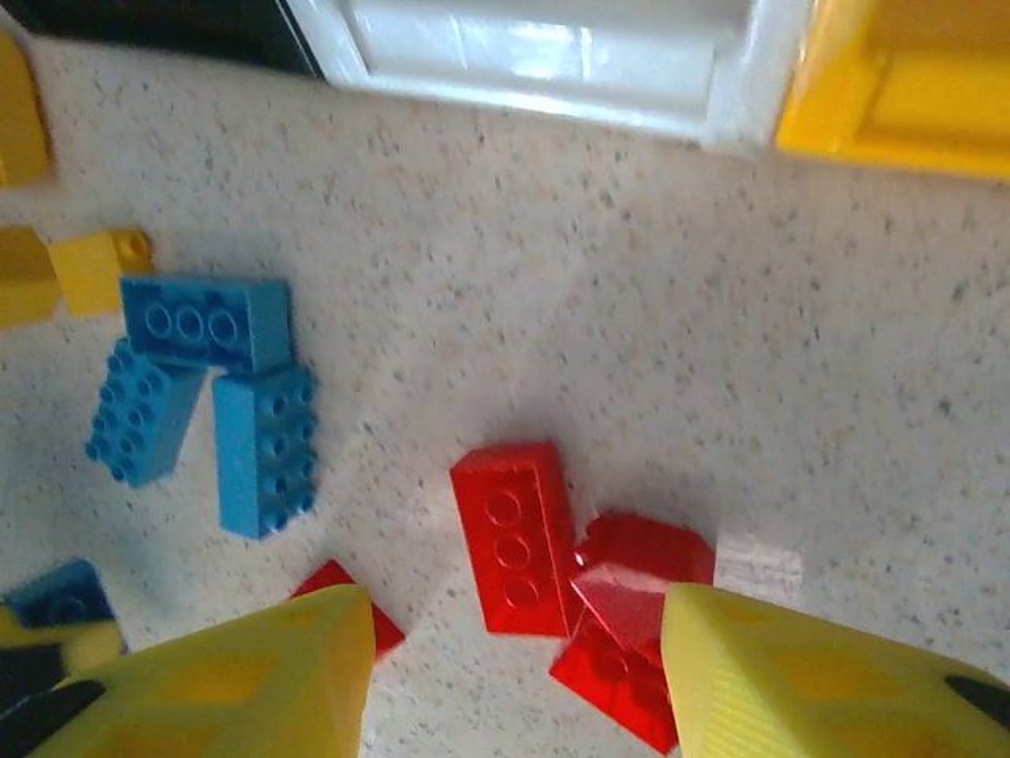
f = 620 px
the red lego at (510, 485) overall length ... 6.6 cm.
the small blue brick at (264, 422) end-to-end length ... 6.2 cm.
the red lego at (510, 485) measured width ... 3.5 cm.
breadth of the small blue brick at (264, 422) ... 3.5 cm.
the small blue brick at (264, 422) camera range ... 22.3 cm.
